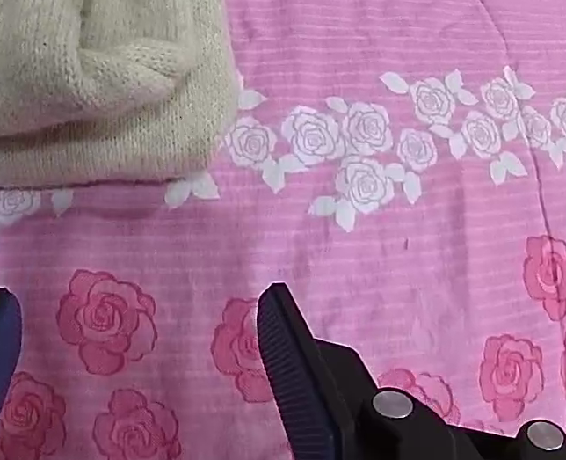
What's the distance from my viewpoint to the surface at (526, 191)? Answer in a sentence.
The range from the camera to the surface at (526, 191) is 23.2 centimetres.
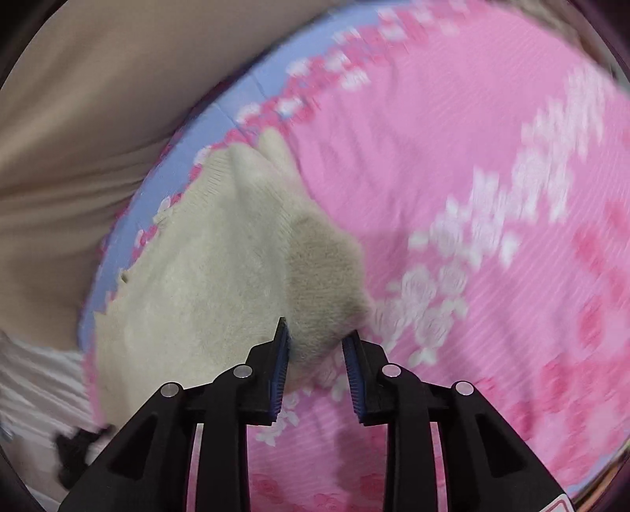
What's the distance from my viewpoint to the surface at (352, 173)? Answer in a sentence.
The range from the camera to the surface at (352, 173) is 16.2 centimetres.
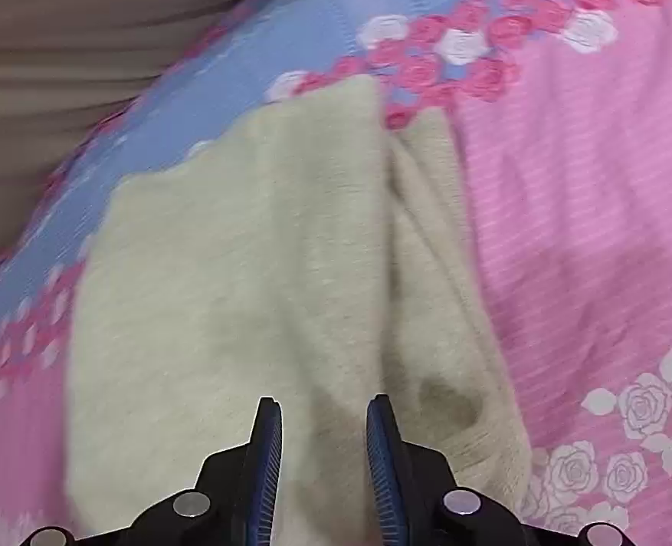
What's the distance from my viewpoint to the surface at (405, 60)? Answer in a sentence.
The range from the camera to the surface at (405, 60) is 27.5 centimetres.
